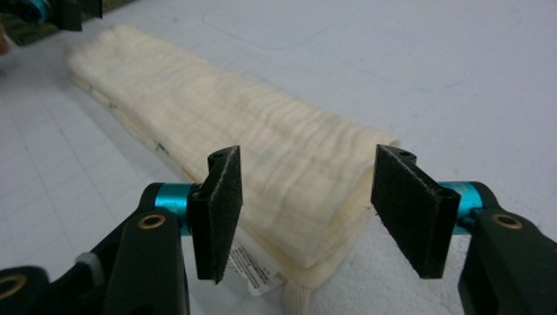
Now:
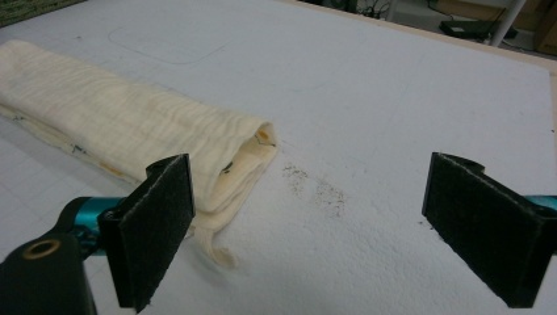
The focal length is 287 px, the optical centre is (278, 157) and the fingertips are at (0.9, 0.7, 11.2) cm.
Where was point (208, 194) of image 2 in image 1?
[312, 247]
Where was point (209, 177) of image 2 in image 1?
[315, 223]
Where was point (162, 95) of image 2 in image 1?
[255, 89]
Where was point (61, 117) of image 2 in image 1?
[147, 111]
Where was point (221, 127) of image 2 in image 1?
[329, 143]
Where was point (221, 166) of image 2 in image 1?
[332, 207]
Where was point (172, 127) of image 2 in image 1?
[265, 135]
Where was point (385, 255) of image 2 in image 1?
out of view
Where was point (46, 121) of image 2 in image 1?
[133, 114]
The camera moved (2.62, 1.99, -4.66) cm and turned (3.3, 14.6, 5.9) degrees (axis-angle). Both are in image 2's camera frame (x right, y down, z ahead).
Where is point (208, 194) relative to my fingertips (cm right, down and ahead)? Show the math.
Same point in image 1: (312, 247)
Lens distortion: small
Without the rotation = (312, 247) rotated by (-3.3, -14.6, -5.9) degrees = (249, 265)
Disparity in y = 265 - 194 = 71 px
Pixels from centre = 265 - 157 = 108 px
Depth = (focal length · move down - pixels from centre · move ahead) / disparity = (287 · 1.99 - 108 · (-4.66)) / 71 = (571.13 - (-503.28)) / 71 = 1074.41 / 71 = 15.1 cm
Right of the camera = (x - centre x) · depth / focal length = (208 - 278) · 15.1 / 287 = -3.7 cm
Down from the camera = (y - centre y) · depth / focal length = (194 - 157) · 15.1 / 287 = 1.9 cm
From the fingertips = (right, down, depth) - fingertips = (-3.7, 1.9, 15.1) - (0.9, 0.7, 11.2) = (-4.6, 1.2, 3.9) cm
Between the fingers? no
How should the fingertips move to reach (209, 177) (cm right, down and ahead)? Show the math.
Same point in image 1: (315, 223)
Lens distortion: small
Without the rotation = (315, 223) rotated by (-3.3, -14.6, -5.9) degrees = (249, 240)
Disparity in y = 240 - 177 = 63 px
Pixels from centre = 240 - 157 = 83 px
Depth = (focal length · move down - pixels from centre · move ahead) / disparity = (287 · 1.99 - 83 · (-4.66)) / 63 = (571.13 - (-386.78)) / 63 = 957.91 / 63 = 15.2 cm
Right of the camera = (x - centre x) · depth / focal length = (209 - 278) · 15.2 / 287 = -3.7 cm
Down from the camera = (y - centre y) · depth / focal length = (177 - 157) · 15.2 / 287 = 1.1 cm
From the fingertips = (right, down, depth) - fingertips = (-3.7, 1.1, 15.2) - (0.9, 0.7, 11.2) = (-4.6, 0.4, 4.0) cm
Between the fingers? no
